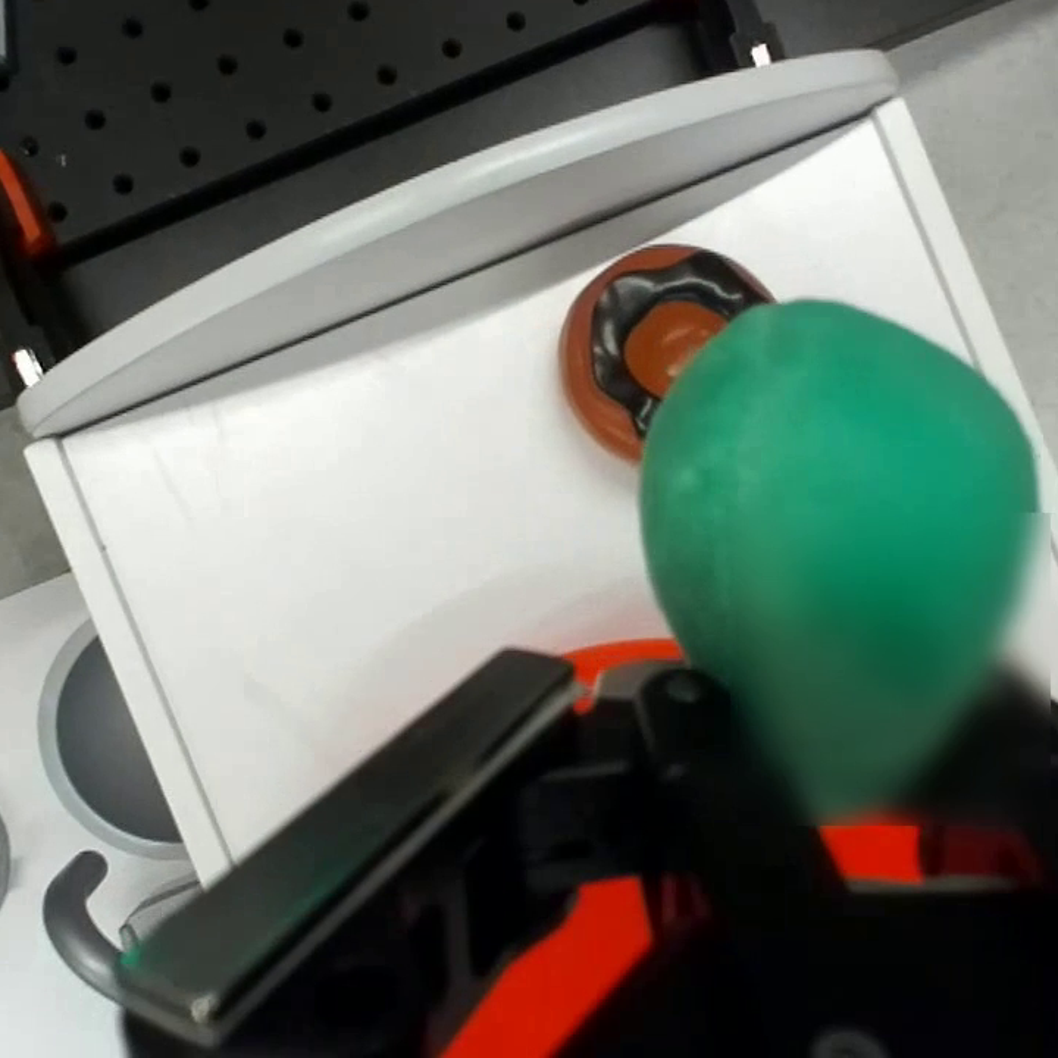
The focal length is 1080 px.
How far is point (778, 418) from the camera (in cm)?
12.6
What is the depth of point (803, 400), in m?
0.127
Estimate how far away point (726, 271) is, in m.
0.274
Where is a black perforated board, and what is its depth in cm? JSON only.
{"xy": [168, 100], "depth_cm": 38.7}
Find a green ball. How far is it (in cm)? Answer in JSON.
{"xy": [841, 504], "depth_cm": 12.1}
